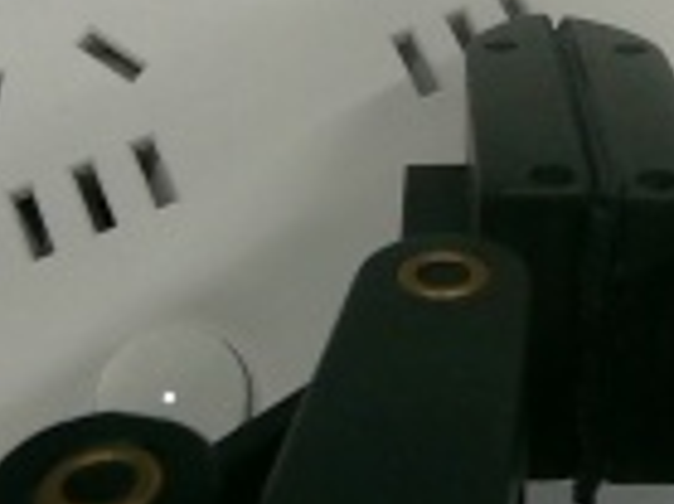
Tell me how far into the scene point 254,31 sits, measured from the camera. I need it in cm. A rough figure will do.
That's 11 centimeters.
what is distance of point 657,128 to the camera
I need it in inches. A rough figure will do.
Roughly 3 inches.
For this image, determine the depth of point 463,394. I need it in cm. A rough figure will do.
Close to 6 centimeters.
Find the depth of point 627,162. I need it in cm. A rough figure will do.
About 8 centimeters from the camera.
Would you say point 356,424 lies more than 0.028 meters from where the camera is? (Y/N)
Y.
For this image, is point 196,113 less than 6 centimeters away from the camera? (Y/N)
N.
